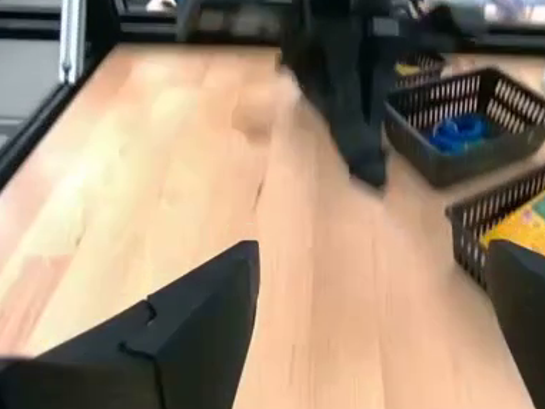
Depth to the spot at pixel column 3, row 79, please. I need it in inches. 87.8 inches
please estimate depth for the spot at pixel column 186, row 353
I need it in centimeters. 6.9 centimeters
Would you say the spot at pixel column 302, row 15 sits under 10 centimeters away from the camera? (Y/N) N
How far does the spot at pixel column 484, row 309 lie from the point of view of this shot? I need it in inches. 12.8 inches
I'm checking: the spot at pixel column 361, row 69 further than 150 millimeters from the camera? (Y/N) Y
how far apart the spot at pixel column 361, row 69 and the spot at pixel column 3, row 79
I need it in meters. 2.387 meters
